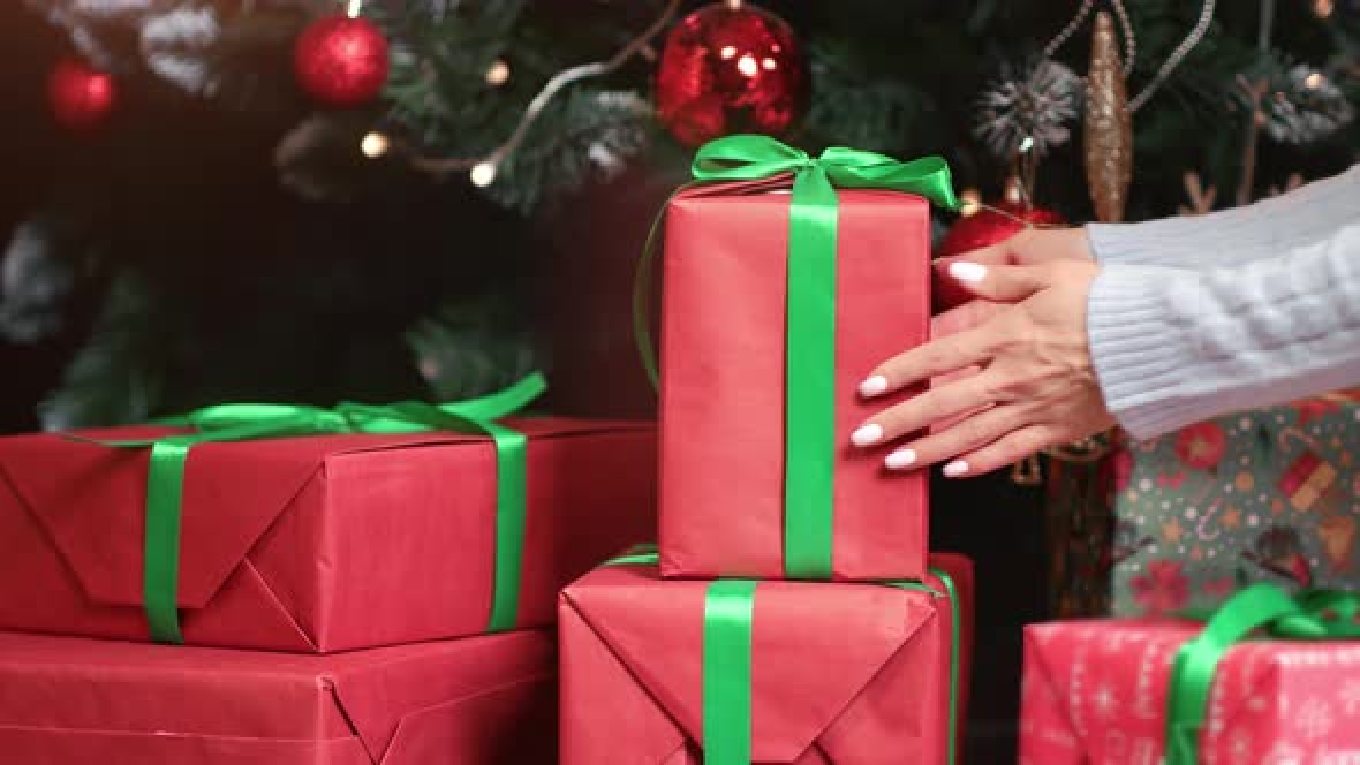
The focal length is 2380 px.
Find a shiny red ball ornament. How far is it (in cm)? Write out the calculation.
Position in the image: (992, 226)
Edge pixels: (941, 243), (1056, 213)
Size in pixels = sqrt((1056 - 941)**2 + (243 - 213)**2) = 119 px
Actual size ~ 8.0 cm
Depth = focal length * actual size / size in pixels = 2380 * 8.0 / 119 = 160.0 cm
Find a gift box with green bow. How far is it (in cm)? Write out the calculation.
Position in the image: (787, 358)
Edge pixels: (773, 574), (801, 150)
Size in pixels = sqrt((801 - 773)**2 + (574 - 150)**2) = 425 px
Actual size ~ 24.1 cm
Depth = focal length * actual size / size in pixels = 2380 * 24.1 / 425 = 135.0 cm
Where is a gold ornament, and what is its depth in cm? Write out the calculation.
Position in the image: (1107, 125)
Edge pixels: (1102, 12), (1112, 222)
Size in pixels = sqrt((1112 - 1102)**2 + (222 - 12)**2) = 210 px
Actual size ~ 14.4 cm
Depth = focal length * actual size / size in pixels = 2380 * 14.4 / 210 = 163.2 cm
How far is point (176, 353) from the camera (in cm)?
183.8
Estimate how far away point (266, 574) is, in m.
1.449
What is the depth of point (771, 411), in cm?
134.9
